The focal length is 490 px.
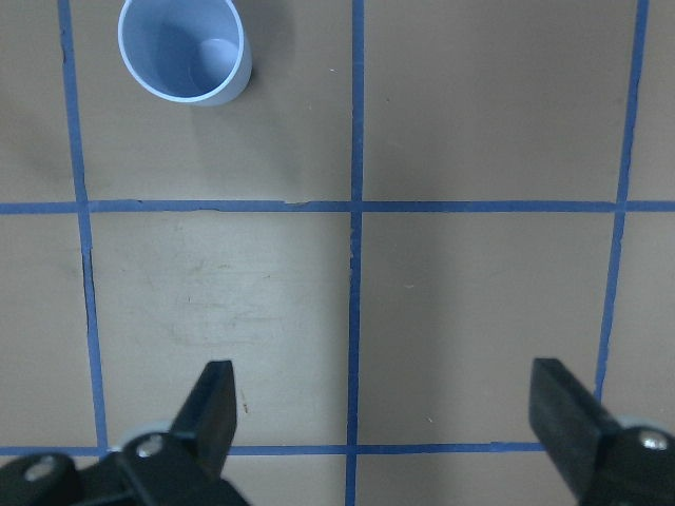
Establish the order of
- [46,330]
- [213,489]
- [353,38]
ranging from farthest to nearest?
[46,330], [353,38], [213,489]

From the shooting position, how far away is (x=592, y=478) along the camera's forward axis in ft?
0.265

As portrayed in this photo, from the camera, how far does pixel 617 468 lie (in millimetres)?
90

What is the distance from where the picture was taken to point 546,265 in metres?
0.453

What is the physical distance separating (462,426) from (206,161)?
1.133 feet

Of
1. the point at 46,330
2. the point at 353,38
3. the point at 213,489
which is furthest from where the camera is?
the point at 46,330

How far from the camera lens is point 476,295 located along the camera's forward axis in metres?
0.456

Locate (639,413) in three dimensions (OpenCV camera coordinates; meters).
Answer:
(0.290, 0.161, 0.485)

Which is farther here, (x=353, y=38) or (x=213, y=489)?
(x=353, y=38)

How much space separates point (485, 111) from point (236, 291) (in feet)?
0.889

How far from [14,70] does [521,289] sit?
1.568ft

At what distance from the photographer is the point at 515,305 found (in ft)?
1.506

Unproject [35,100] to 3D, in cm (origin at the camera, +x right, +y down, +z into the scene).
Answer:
(-26.0, -12.6, 41.1)

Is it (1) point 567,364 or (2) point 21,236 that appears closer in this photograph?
(2) point 21,236

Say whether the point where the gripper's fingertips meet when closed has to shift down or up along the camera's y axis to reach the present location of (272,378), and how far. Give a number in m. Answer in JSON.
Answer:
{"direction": "down", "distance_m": 0.082}

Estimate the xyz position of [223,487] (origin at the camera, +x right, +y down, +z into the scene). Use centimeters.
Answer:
(-2.0, 3.9, 8.1)

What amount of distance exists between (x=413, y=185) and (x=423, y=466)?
0.277 meters

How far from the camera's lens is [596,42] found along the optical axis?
0.418 meters

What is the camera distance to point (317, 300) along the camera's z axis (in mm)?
452

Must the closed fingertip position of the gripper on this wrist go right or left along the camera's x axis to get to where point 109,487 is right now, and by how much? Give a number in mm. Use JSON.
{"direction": "left", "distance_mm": 57}

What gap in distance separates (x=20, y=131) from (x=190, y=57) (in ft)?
0.518

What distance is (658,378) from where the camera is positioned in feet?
1.571

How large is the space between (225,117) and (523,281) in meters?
0.304

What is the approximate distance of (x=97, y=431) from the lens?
0.468 meters

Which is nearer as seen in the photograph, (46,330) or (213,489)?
(213,489)

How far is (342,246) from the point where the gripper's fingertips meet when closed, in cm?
28.7

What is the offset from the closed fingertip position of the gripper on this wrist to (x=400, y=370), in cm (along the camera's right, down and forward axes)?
(4.0, 7.4, 30.8)
